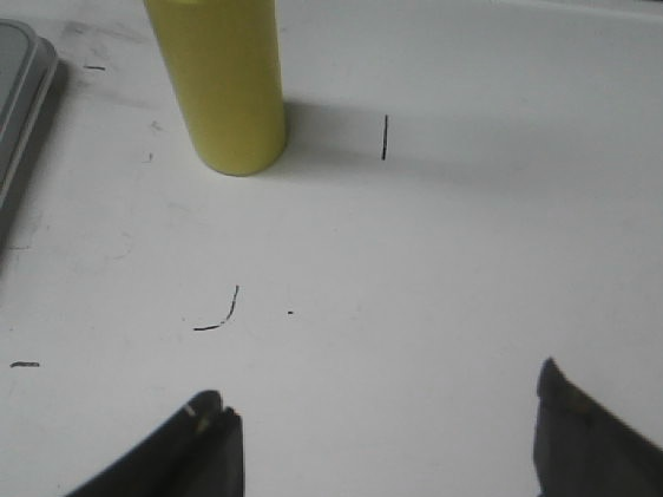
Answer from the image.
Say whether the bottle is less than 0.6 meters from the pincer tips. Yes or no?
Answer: yes
